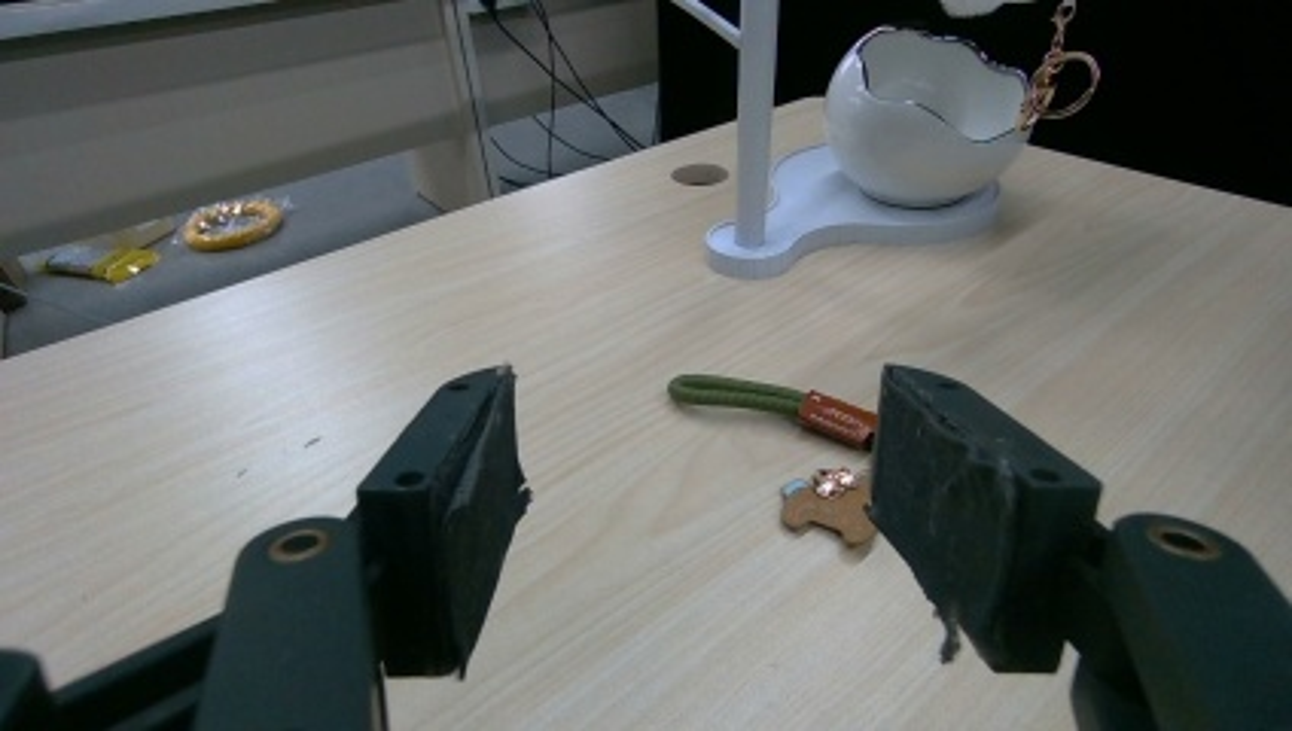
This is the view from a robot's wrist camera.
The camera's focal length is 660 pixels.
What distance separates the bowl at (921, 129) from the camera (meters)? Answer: It's roughly 0.404 m from the lens.
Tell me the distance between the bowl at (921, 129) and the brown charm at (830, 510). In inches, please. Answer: They're about 10.4 in apart.
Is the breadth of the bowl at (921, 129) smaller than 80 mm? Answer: no
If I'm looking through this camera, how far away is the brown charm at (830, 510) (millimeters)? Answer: About 267 mm from the camera.
